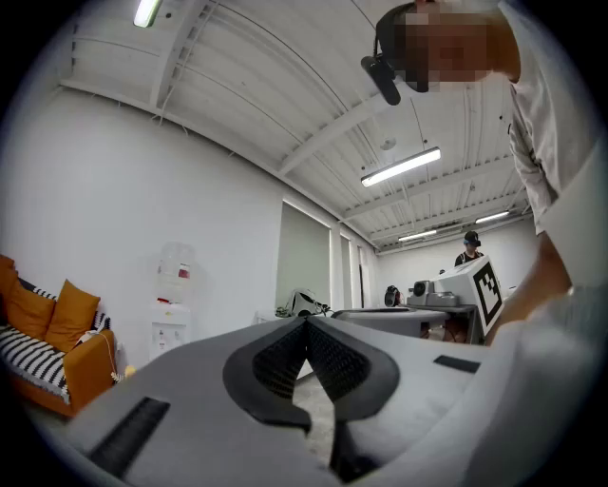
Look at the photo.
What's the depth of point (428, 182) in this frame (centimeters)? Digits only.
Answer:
216.8
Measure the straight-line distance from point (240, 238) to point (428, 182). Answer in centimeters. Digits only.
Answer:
345.1
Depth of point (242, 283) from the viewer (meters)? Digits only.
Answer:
1.509
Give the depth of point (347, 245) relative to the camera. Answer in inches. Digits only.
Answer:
156.6
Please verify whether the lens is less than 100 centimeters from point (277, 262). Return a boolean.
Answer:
false
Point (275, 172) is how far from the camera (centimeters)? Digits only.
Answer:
204.6
